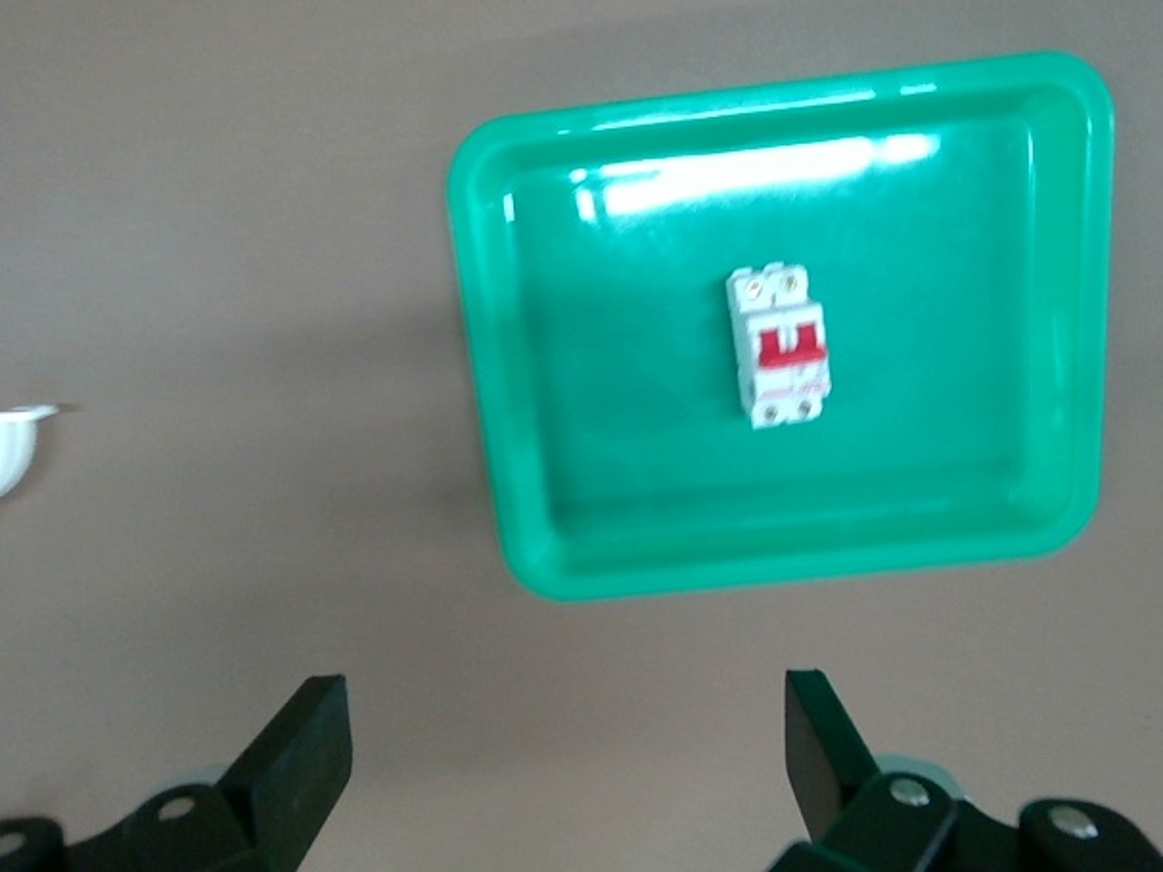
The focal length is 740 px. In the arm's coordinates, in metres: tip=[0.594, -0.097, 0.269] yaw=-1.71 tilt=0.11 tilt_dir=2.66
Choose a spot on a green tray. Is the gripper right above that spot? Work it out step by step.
Green tray: pixel (502, 434)
Spot straight below the gripper: (609, 416)
Error right in the picture ≈ -0.058 m
Error up in the picture ≈ -0.003 m
Picture right, in the arm's axes = (cos(yaw), sin(yaw)) = (cos(-1.71), sin(-1.71)) = (-0.139, -0.990)
Picture up, in the arm's axes = (-sin(yaw), cos(yaw)) = (0.990, -0.139)
Move = error right * picture right + error up * picture up = -0.058 * (-0.139, -0.990) + (-0.003) * (0.990, -0.139) = (0.005, 0.058) m
Target = tip + move = (0.594, -0.097) + (0.005, 0.058) = (0.599, -0.039) m
Distance to move = sqrt(0.005^2 + 0.058^2) = 0.058 m
Lined up (within 0.02 m)? 0.058 >= 0.02, so no
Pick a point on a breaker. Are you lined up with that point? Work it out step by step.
Breaker: pixel (778, 345)
Spot straight below the gripper: (609, 416)
Error right in the picture ≈ 0.083 m
Error up in the picture ≈ 0.049 m
Picture right, in the arm's axes = (cos(yaw), sin(yaw)) = (cos(-1.71), sin(-1.71)) = (-0.139, -0.990)
Picture up, in the arm's axes = (-sin(yaw), cos(yaw)) = (0.990, -0.139)
Move = error right * picture right + error up * picture up = 0.083 * (-0.139, -0.990) + 0.049 * (0.990, -0.139) = (0.037, -0.089) m
Target = tip + move = (0.594, -0.097) + (0.037, -0.089) = (0.631, -0.186) m
Distance to move = sqrt(0.037^2 + (-0.089)^2) = 0.096 m
Lined up (within 0.02 m)? 0.096 >= 0.02, so no
